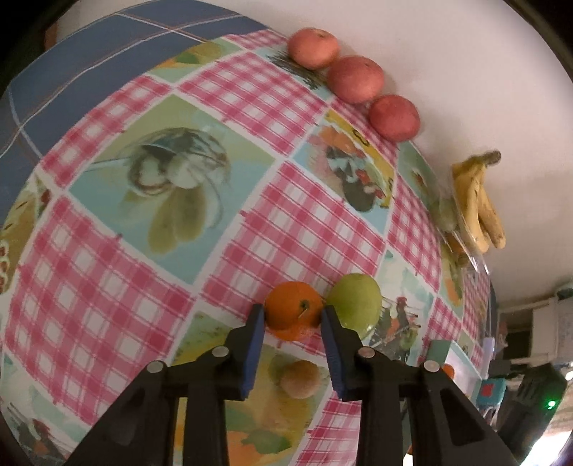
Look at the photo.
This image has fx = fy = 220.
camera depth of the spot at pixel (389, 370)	6.5 centimetres.
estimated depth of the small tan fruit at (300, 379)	11.8 centimetres.
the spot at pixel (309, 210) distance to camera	16.8 centimetres.
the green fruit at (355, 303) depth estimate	13.4 centimetres.
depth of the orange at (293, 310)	11.7 centimetres.
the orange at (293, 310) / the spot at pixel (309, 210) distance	8.3 centimetres.
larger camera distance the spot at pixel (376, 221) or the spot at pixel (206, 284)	The spot at pixel (376, 221).
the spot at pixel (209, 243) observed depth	12.8 centimetres.
